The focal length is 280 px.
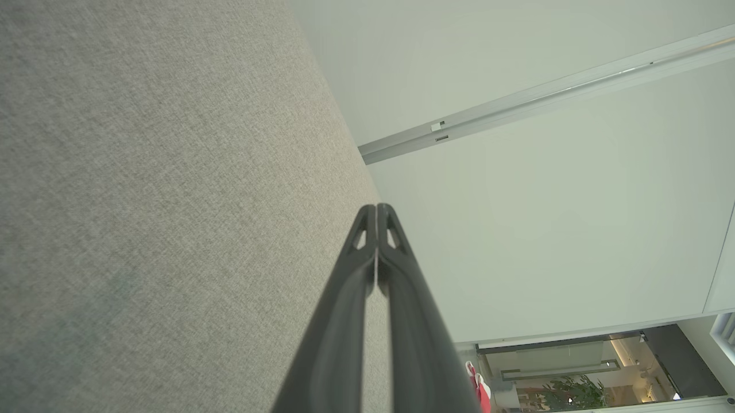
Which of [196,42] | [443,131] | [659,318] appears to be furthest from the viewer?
[659,318]

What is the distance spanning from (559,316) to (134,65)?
4.483 ft

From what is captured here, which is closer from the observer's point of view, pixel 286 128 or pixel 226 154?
pixel 226 154

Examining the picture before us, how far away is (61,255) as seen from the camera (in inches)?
4.21

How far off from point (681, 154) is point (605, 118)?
24.5 cm

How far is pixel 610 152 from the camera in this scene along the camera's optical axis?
0.72m

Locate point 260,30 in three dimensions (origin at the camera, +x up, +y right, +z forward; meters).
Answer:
(0.162, -0.107, 0.271)

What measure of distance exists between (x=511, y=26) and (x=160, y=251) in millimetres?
734

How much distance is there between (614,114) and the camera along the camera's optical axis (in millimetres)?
665

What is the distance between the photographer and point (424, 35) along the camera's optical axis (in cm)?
63.3

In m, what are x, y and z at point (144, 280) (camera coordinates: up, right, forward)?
(-0.042, -0.110, 0.132)

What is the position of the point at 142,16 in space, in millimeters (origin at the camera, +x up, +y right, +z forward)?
(106, -135, 158)

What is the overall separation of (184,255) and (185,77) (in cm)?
11.3

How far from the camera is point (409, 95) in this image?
0.71 m

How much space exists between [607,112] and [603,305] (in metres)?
0.75

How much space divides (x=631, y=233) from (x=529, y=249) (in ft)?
0.97

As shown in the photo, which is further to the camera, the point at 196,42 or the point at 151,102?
the point at 196,42

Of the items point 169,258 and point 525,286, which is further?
point 525,286

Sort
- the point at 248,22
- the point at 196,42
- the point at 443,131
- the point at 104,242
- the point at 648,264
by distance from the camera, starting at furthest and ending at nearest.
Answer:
the point at 648,264
the point at 443,131
the point at 248,22
the point at 196,42
the point at 104,242

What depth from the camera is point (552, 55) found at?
61.6cm

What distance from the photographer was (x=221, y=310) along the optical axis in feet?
0.54

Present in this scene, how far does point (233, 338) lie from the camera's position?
0.545 ft

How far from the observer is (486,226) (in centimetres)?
89.2
